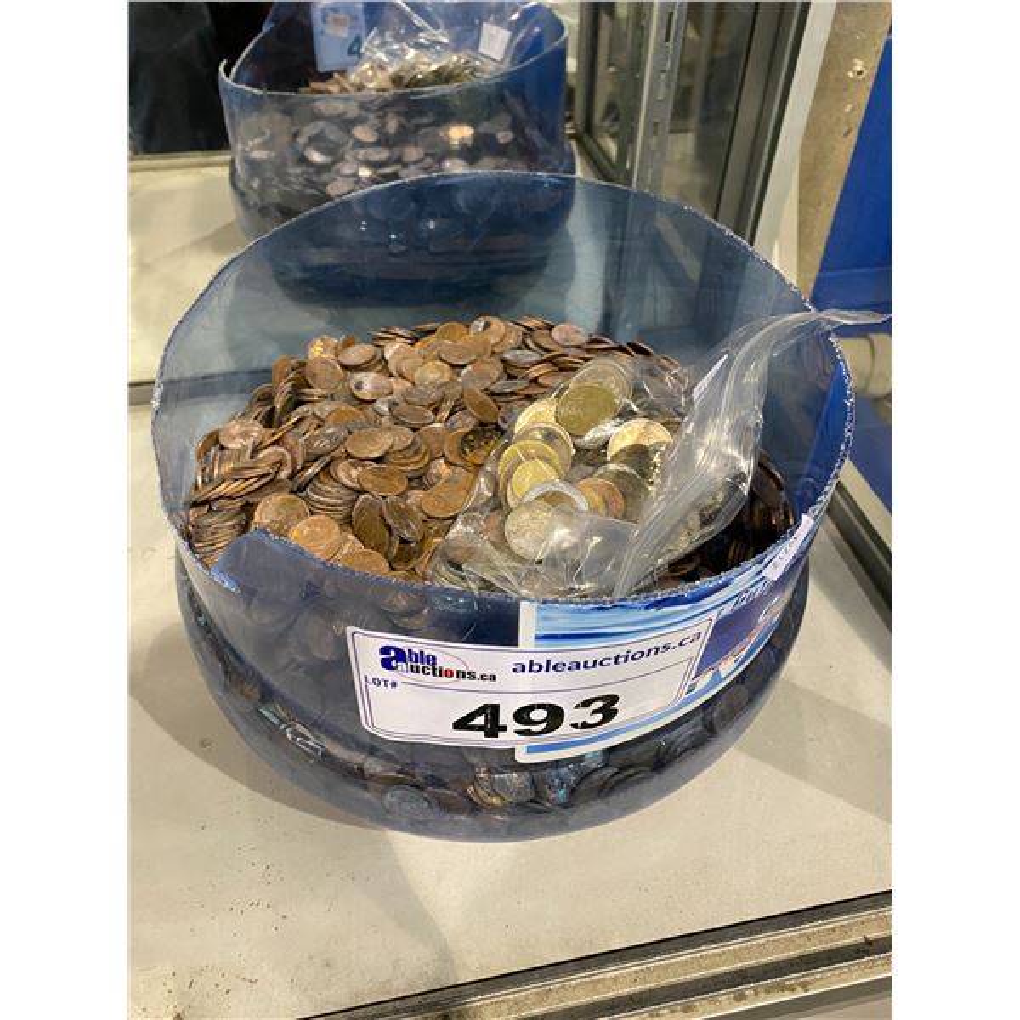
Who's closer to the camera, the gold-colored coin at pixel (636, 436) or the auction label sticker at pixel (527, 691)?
auction label sticker
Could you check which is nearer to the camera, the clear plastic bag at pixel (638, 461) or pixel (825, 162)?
clear plastic bag at pixel (638, 461)
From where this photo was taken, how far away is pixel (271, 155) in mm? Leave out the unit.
713
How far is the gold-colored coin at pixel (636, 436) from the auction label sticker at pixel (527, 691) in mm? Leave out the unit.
132
